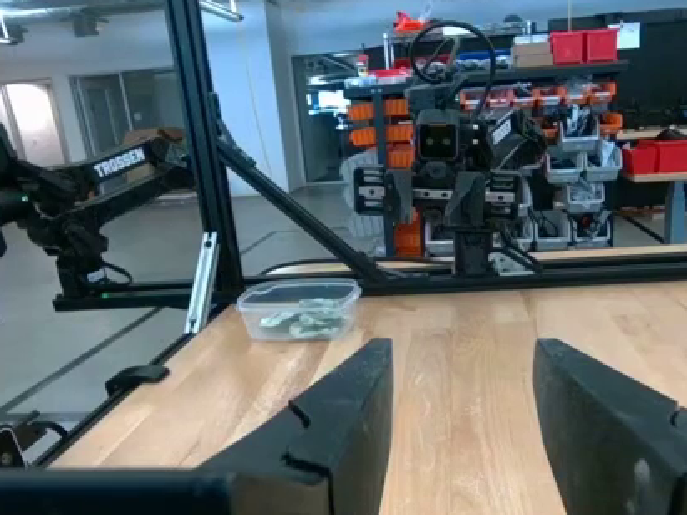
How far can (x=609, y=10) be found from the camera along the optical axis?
165.24 inches

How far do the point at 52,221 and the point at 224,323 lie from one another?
30.5cm

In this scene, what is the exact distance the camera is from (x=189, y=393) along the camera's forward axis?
0.553 m

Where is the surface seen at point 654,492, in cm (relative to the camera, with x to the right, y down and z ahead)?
(3.7, 2.8, 5.9)

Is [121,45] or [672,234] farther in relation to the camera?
[121,45]

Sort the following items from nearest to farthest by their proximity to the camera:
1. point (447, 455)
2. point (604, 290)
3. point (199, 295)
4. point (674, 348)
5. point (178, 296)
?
point (447, 455) → point (674, 348) → point (604, 290) → point (199, 295) → point (178, 296)

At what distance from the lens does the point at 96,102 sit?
17.094 feet

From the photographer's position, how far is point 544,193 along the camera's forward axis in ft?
6.435

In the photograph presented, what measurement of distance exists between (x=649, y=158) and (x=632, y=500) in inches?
87.24

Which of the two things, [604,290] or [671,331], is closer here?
[671,331]

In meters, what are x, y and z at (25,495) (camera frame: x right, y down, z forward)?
(-0.021, 0.016, 0.038)

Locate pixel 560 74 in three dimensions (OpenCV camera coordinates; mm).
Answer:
(873, -737, 2104)

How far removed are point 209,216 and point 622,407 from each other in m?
0.753

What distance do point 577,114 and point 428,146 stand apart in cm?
163.3

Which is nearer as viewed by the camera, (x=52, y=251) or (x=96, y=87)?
(x=52, y=251)

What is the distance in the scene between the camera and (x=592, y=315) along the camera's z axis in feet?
2.002

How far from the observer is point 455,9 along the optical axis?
4540 mm

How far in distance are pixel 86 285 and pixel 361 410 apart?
2.910 ft

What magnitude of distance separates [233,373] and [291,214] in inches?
9.47

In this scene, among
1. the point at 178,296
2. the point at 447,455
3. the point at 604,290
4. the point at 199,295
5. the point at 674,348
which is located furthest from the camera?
the point at 178,296

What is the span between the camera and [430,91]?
62.4 centimetres

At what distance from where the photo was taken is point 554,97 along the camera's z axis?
202.4cm

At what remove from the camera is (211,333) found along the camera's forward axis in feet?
2.340
